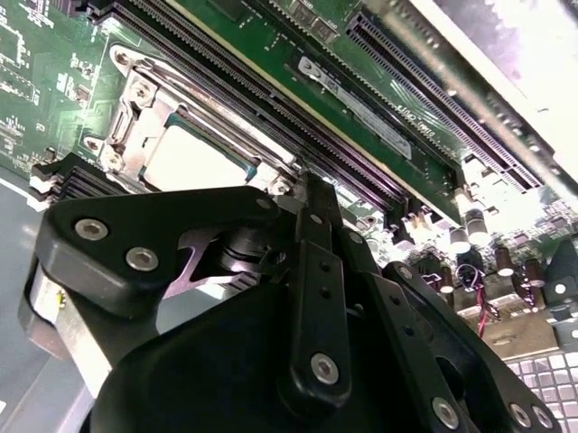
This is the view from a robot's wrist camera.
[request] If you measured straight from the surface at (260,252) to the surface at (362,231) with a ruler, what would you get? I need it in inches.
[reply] Approx. 3.2 inches
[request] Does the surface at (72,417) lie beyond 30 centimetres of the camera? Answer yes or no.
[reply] No
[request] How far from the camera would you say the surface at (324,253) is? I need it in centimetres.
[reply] Approx. 9.8 centimetres
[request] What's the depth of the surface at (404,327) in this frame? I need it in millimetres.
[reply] Approx. 85 millimetres
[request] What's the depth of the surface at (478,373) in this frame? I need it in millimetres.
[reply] Approx. 91 millimetres
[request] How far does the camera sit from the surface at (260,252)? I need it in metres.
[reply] Approx. 0.113 metres
